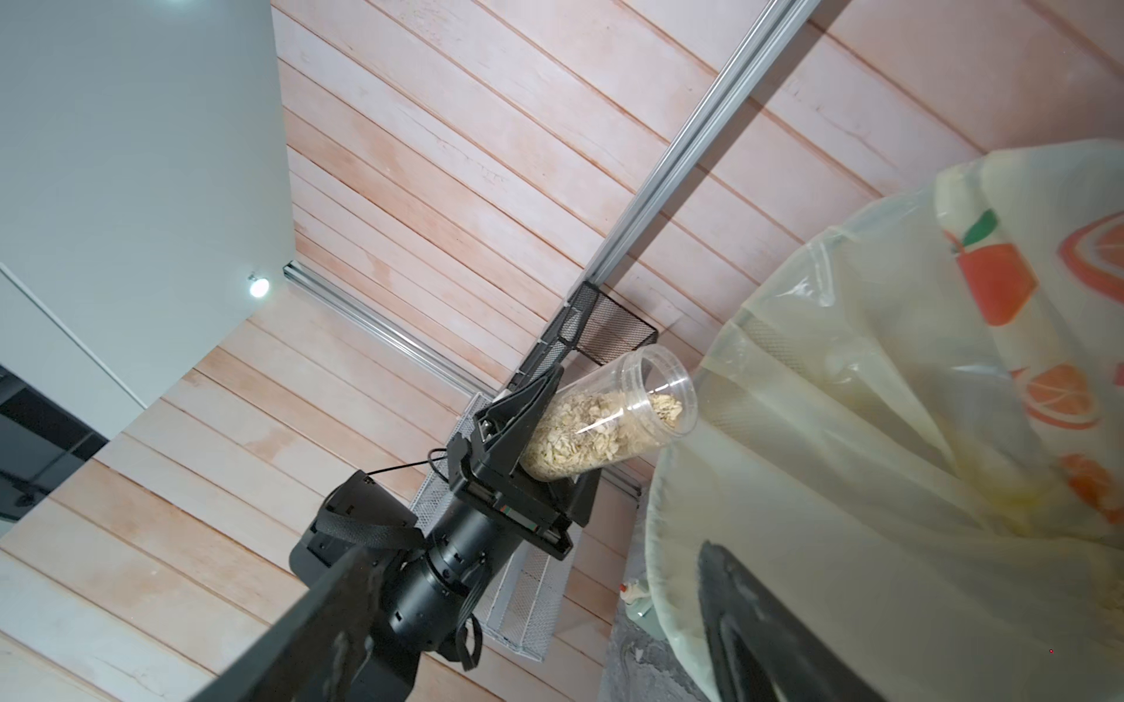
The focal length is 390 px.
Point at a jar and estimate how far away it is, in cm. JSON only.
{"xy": [622, 410], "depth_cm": 21.6}
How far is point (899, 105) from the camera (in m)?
0.36
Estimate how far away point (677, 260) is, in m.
0.54
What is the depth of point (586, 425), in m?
0.23
